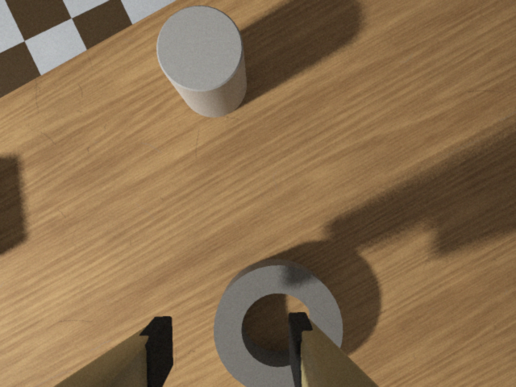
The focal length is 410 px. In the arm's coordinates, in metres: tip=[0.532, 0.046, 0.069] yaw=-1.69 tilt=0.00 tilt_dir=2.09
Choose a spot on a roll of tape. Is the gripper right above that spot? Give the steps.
Roll of tape: at (257, 285)
Going straight down, the gripper lands at: (236, 308)
Gap right in the picture ≈ 0.010 m
Gap up in the picture ≈ 0.009 m
Picture right, in the arm's axes = (cos(yaw), sin(yaw)) = (cos(-1.69), sin(-1.69)) = (-0.119, -0.993)
Picture up, in the arm's axes = (-sin(yaw), cos(yaw)) = (0.993, -0.119)
Move = gap right × picture right + gap up × picture up = 0.010 × (-0.119, -0.993) + 0.009 × (0.993, -0.119) = (0.008, -0.011) m
Goal = tip + move = (0.532, 0.046) + (0.008, -0.011) = (0.540, 0.035) m
Distance to move = √(0.008² + (-0.011)²) = 0.014 m
Lined up (within 0.02 m)? 0.014 < 0.02, so yes
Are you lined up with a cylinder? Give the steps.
Cylinder: at (204, 60)
Going straight down, the gripper lands at: (236, 308)
Gap right in the picture ≈ -0.007 m
Gap up in the picture ≈ 0.098 m
Picture right, in the arm's axes = (cos(yaw), sin(yaw)) = (cos(-1.69), sin(-1.69)) = (-0.119, -0.993)
Picture up, in the arm's axes = (-sin(yaw), cos(yaw)) = (0.993, -0.119)
Move = gap right × picture right + gap up × picture up = -0.007 × (-0.119, -0.993) + 0.098 × (0.993, -0.119) = (0.098, -0.005) m
Goal = tip + move = (0.532, 0.046) + (0.098, -0.005) = (0.630, 0.041) m
Distance to move = √(0.098² + (-0.005)²) = 0.098 m
Lined up (within 0.02 m)? 0.098 ≥ 0.02, so no
